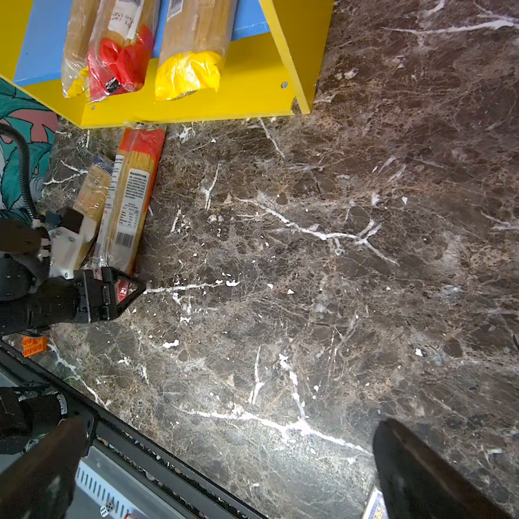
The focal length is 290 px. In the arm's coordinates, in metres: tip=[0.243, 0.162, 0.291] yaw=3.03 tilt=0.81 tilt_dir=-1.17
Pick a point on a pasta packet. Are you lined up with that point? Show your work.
Pasta packet: at (200, 20)
Where the gripper would land if lowered vertically: (341, 364)
Gap right in the image ≈ -0.082 m
Gap up in the image ≈ 0.307 m
Image right, in the arm's axes = (cos(yaw), sin(yaw)) = (cos(3.03), sin(3.03)) = (-0.994, 0.111)
Image up, in the arm's axes = (-sin(yaw), cos(yaw)) = (-0.111, -0.994)
Move = gap right × image right + gap up × image up = -0.082 × (-0.994, 0.111) + 0.307 × (-0.111, -0.994) = (0.047, -0.314) m
Target = tip + move = (0.243, 0.162) + (0.047, -0.314) = (0.290, -0.152) m
Distance to move = √(0.047² + (-0.314)²) = 0.317 m
Lined up (within 0.02 m)? 0.317 ≥ 0.02, so no
